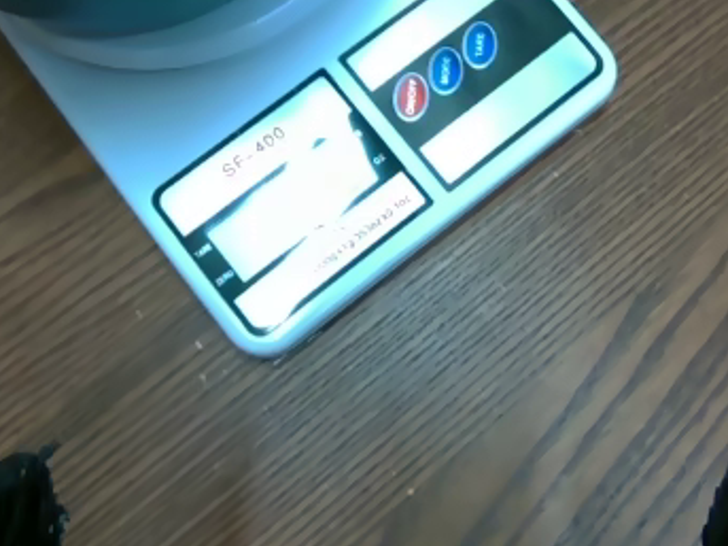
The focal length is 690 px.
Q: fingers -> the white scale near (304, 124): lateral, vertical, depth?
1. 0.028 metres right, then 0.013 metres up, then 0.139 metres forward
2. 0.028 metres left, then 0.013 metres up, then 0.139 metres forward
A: 2
